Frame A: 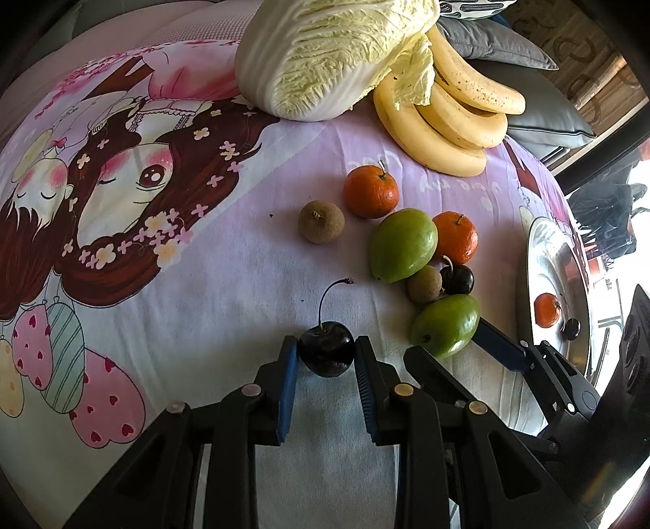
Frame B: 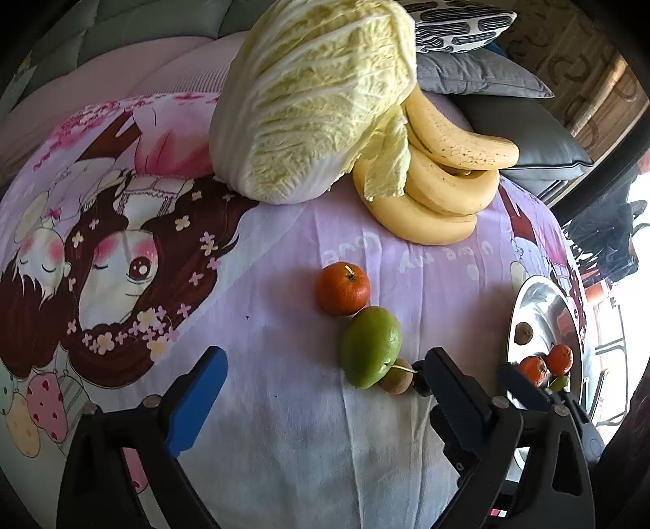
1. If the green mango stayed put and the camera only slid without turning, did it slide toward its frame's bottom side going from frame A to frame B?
no
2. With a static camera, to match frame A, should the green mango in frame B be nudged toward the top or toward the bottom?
toward the top
